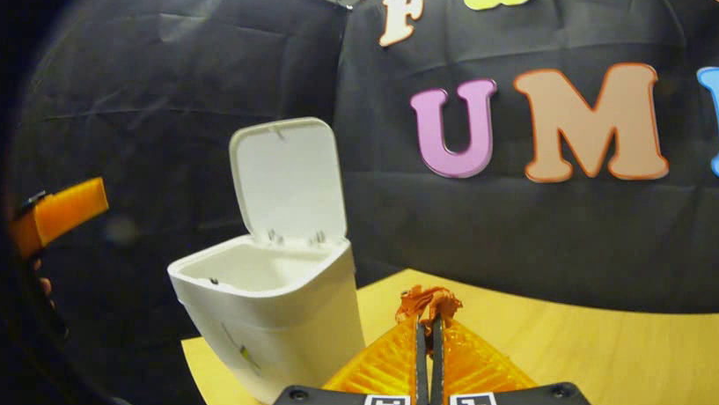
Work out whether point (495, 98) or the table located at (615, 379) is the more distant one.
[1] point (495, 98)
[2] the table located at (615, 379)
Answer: 1
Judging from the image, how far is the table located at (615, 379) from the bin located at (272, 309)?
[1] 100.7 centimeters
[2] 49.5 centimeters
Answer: 2
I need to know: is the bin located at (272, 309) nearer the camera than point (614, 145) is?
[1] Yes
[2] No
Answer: 1
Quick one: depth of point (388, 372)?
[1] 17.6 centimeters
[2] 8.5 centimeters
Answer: 2
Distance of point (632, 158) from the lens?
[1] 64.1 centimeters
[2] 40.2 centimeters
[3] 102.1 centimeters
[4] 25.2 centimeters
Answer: 2
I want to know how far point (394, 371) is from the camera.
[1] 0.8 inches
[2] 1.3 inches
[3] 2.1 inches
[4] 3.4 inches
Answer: 4
